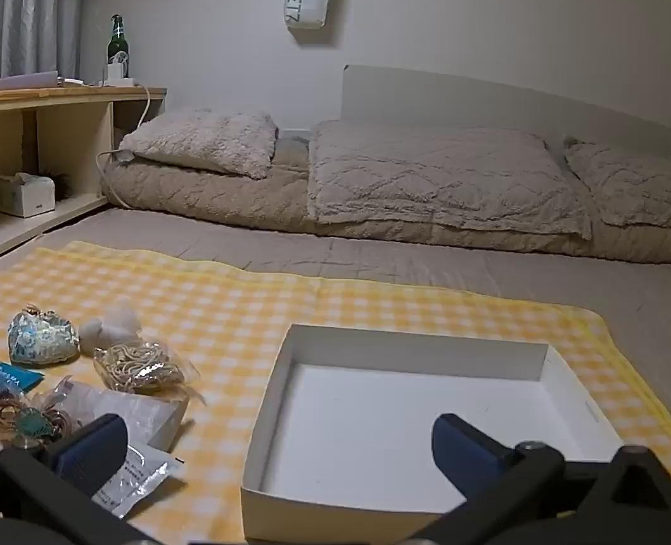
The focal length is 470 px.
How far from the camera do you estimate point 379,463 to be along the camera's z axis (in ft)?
1.267

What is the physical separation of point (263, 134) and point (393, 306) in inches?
26.79

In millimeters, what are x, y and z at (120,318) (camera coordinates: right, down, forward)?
(-257, 54, 520)

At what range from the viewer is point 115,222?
98.1 centimetres

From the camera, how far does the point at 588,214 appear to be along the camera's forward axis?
1072 millimetres

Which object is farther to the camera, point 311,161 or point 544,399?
point 311,161

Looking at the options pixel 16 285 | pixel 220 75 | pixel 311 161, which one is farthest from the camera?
pixel 220 75

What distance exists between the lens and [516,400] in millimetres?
495

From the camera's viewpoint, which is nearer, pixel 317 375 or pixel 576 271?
pixel 317 375

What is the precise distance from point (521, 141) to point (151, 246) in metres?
1.028

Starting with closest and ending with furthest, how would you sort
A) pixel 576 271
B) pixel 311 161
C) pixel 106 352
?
pixel 106 352 < pixel 576 271 < pixel 311 161

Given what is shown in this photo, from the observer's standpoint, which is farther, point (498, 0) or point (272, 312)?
point (498, 0)

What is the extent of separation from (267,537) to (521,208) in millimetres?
983

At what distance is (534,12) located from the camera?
1.227 meters

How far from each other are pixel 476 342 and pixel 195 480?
34.5 cm

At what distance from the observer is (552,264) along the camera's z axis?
98.2 centimetres

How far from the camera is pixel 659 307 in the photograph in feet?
2.599

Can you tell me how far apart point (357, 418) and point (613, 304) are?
24.59 inches

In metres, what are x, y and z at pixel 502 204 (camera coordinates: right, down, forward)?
(0.402, -0.164, 1.074)

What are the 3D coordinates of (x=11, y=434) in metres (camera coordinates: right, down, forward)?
(-0.273, 0.136, 0.313)

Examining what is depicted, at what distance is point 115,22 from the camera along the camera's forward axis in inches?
48.86

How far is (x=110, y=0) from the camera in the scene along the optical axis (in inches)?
49.76

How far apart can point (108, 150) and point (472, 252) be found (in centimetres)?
93.2
